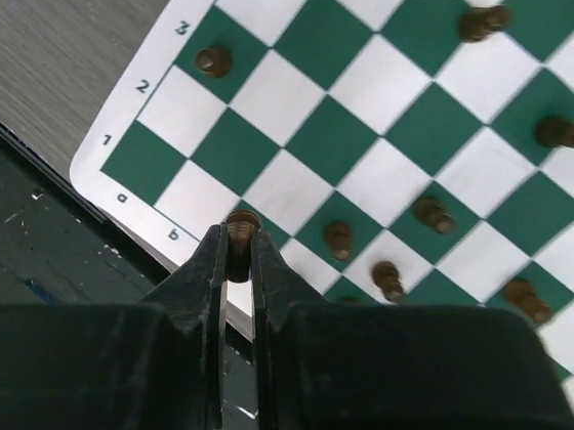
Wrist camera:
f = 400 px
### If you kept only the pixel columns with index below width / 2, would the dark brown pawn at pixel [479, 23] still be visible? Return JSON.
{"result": "no"}

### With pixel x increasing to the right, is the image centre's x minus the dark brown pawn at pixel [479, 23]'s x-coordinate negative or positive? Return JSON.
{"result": "negative"}

